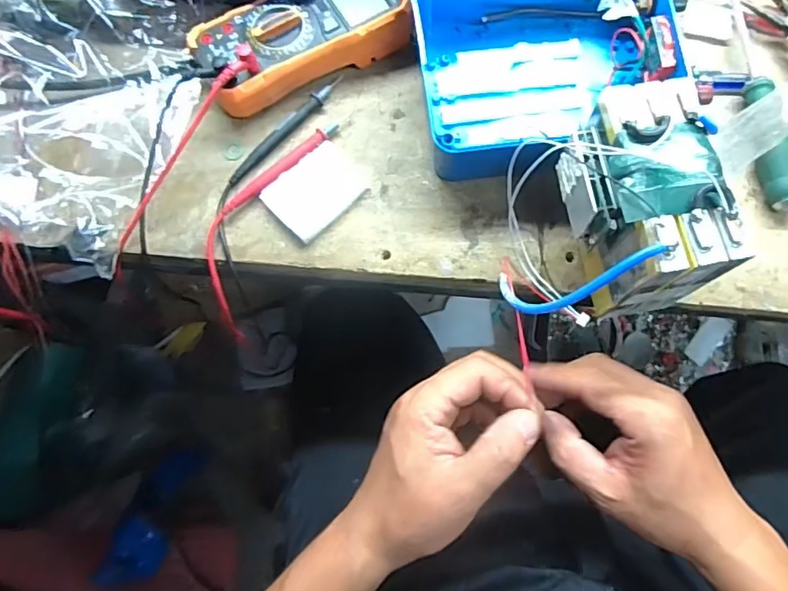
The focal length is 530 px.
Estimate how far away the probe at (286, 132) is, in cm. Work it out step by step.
Edge pixels: (225, 187), (337, 82)
Real span ≈ 12.6 cm
Span in the image = √((337 − 225)² + (187 − 82)²) = 154 px
Distance from the camera = focal length × real span / span in the image = 530 × 12.6 / 154 = 43.4 cm
